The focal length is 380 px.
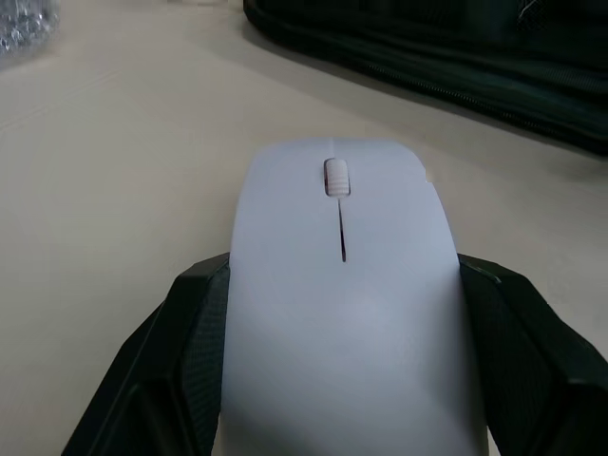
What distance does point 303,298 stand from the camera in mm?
81

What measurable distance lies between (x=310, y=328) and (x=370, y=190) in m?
0.043

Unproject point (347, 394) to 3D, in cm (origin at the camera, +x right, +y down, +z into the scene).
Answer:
(0.8, 3.2, 7.1)

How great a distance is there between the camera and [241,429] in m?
0.073

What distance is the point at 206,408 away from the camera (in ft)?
0.219

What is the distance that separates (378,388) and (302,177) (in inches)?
2.34

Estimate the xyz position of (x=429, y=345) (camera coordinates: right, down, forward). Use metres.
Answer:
(0.026, 0.024, 0.076)

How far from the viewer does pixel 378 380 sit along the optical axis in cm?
7.2

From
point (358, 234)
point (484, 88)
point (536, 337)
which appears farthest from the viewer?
point (484, 88)

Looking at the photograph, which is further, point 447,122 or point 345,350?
point 447,122

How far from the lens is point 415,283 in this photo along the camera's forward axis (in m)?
0.083

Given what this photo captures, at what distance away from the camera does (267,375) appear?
0.244 feet

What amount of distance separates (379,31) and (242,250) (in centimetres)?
19.1

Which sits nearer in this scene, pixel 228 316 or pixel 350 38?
pixel 228 316

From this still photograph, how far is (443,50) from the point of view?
21.2 centimetres

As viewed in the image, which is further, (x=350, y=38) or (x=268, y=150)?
(x=350, y=38)

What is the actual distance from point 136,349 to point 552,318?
72mm

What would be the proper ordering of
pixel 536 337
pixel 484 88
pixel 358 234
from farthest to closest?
pixel 484 88
pixel 358 234
pixel 536 337

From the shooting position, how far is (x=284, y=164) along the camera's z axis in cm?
11.1

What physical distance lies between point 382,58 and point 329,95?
0.038 metres

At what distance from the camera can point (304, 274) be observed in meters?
0.085

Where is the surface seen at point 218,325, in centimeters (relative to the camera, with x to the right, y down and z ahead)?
(-1.8, 2.0, 7.6)

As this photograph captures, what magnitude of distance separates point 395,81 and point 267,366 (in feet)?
0.662
